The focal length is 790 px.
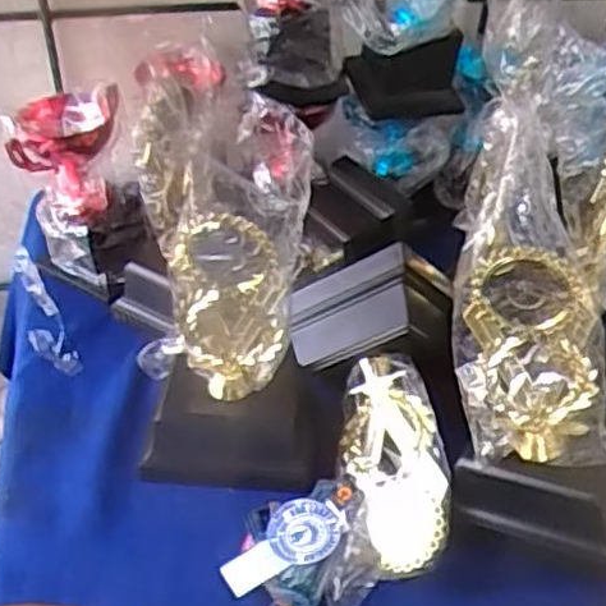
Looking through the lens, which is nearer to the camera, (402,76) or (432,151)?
(402,76)

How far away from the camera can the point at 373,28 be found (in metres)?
0.618

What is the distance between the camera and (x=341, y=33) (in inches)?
25.60

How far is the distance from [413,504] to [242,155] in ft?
0.830

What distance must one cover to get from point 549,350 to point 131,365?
12.79 inches

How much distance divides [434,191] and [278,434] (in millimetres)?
344

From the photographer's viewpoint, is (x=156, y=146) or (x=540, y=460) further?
(x=156, y=146)

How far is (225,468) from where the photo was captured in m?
0.556

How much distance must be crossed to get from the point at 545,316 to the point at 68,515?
33.9cm

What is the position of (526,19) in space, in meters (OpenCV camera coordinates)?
(0.150, -0.191, 0.525)

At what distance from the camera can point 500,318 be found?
1.509 ft

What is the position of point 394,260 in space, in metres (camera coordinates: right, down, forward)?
(0.064, -0.030, 0.555)

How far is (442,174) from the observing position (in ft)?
2.522

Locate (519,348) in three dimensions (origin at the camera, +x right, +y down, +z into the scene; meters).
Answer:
(0.129, 0.027, 0.467)

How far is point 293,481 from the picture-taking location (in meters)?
0.558

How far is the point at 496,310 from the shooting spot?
1.496 feet

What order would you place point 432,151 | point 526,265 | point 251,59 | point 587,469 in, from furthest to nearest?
point 432,151 → point 251,59 → point 587,469 → point 526,265

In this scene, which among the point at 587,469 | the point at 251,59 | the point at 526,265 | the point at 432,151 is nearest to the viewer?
the point at 526,265

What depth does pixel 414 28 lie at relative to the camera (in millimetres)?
606

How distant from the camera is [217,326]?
519 mm

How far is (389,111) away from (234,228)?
0.288m

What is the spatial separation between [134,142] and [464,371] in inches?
10.99

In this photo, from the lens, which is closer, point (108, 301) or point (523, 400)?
point (523, 400)
